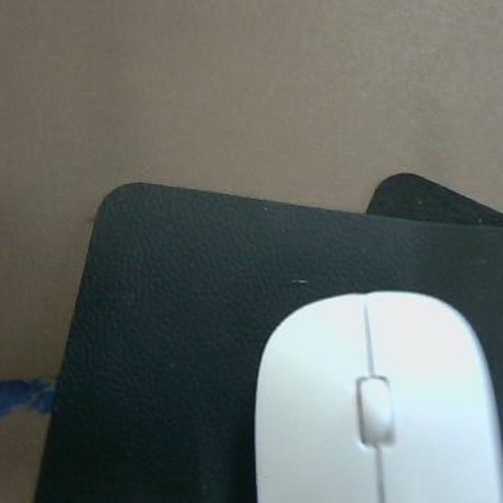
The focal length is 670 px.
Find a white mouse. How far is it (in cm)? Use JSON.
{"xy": [378, 439], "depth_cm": 16.4}
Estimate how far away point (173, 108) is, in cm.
20.5
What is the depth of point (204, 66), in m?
0.21
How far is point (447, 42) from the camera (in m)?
0.22
